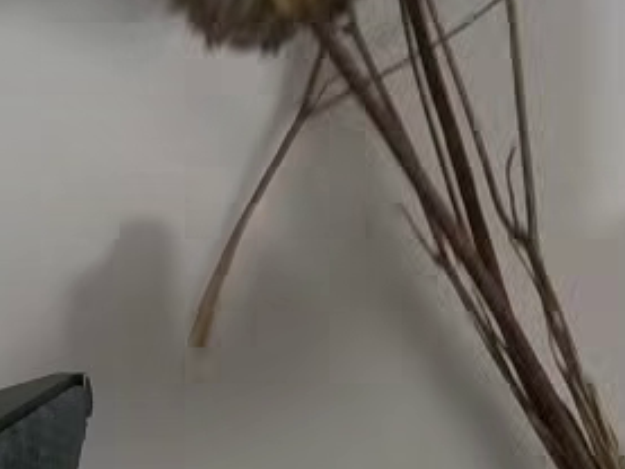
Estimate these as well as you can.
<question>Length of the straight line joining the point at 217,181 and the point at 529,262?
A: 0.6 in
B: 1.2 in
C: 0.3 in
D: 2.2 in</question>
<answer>D</answer>
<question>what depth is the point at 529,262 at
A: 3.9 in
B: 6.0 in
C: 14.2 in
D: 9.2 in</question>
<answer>B</answer>
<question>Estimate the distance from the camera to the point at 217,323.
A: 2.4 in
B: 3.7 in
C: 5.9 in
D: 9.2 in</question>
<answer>C</answer>
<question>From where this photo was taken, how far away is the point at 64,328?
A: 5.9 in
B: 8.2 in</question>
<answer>A</answer>
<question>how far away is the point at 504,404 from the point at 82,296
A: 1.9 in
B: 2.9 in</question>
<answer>B</answer>
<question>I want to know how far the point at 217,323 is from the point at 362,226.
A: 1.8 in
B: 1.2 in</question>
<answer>B</answer>
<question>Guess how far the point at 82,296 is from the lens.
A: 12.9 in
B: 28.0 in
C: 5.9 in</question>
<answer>C</answer>
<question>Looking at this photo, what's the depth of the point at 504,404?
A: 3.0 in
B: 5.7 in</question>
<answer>B</answer>
